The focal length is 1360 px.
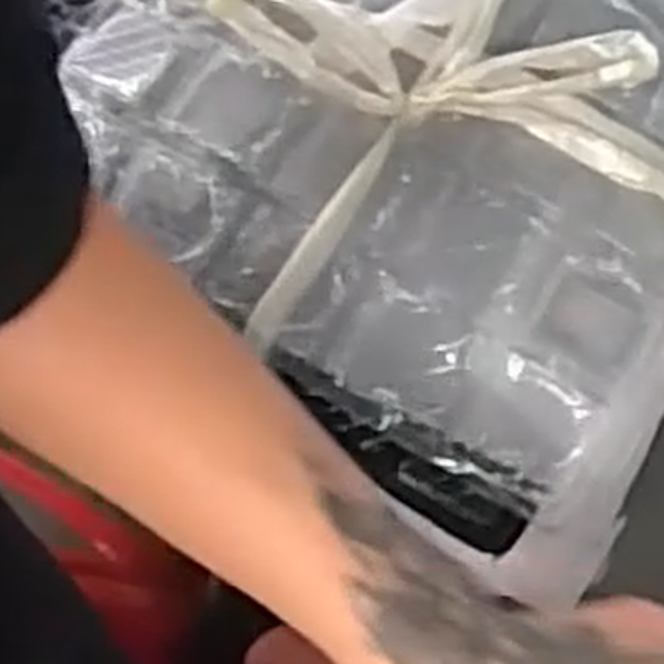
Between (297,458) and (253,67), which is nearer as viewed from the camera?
(297,458)

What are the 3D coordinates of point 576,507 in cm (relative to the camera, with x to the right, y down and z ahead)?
(10.8, 7.8, 59.8)

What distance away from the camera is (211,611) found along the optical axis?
979mm

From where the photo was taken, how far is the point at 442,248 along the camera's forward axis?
61.7 centimetres

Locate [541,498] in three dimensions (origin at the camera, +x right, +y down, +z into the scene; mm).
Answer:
(92, 74, 597)

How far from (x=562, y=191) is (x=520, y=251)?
1.66 inches

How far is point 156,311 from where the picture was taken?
0.440m

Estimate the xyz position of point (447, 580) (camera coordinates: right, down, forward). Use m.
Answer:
(0.037, 0.079, 0.436)

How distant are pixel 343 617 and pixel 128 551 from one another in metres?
0.504

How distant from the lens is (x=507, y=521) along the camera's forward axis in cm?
60.3

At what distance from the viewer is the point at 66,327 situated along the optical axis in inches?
16.85

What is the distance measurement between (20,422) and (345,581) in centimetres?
11.7

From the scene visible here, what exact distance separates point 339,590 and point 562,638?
0.073m

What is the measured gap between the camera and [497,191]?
62.0 centimetres

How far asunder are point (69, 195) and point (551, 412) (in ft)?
0.894

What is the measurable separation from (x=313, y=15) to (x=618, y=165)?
6.26 inches

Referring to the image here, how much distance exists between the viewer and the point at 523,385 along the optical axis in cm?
60.2

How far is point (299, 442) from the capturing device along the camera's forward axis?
1.431 feet

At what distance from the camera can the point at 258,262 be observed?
24.59 inches

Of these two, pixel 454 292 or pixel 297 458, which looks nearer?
pixel 297 458
